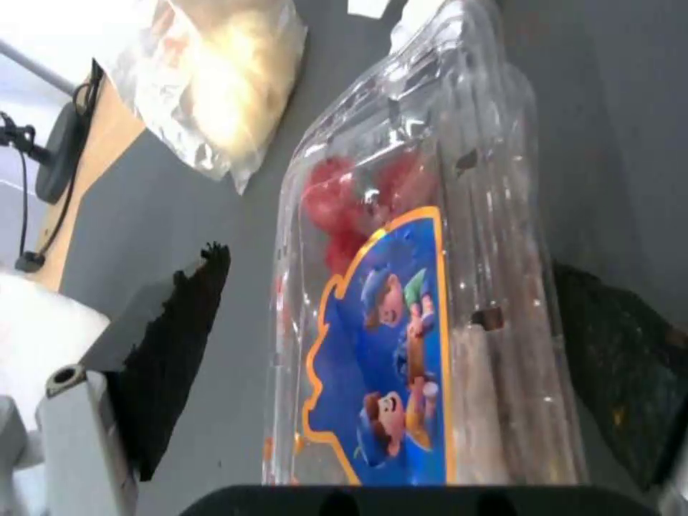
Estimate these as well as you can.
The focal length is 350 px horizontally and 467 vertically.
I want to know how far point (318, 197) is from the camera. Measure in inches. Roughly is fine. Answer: 5
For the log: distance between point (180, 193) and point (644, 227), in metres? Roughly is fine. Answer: 0.30
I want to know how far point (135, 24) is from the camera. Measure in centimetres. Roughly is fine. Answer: 18
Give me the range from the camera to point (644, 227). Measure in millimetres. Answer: 106
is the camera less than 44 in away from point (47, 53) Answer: yep
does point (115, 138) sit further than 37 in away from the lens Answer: nope
